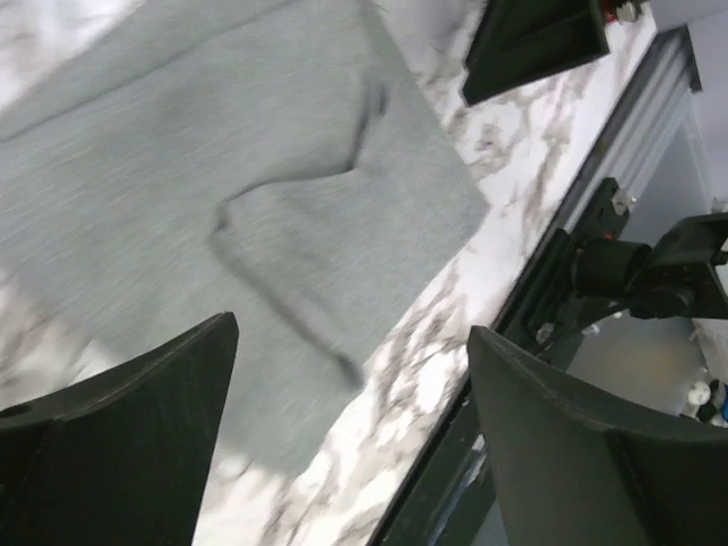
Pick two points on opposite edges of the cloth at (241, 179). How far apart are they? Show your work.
Actual size ≈ 24.9 cm
Edge pixels: (86, 53), (405, 311)
Size in pixels = √((405 - 86)² + (311 - 53)²) = 410 px
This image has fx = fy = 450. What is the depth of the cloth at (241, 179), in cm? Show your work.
Distance = focal length × actual size / size in pixels = 450 × 24.9 / 410 = 27.3 cm
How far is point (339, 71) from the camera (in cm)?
27.9
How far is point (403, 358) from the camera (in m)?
0.357
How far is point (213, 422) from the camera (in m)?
0.133
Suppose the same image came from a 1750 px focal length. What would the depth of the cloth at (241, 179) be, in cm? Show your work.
Distance = focal length × actual size / size in pixels = 1750 × 24.9 / 410 = 106.3 cm
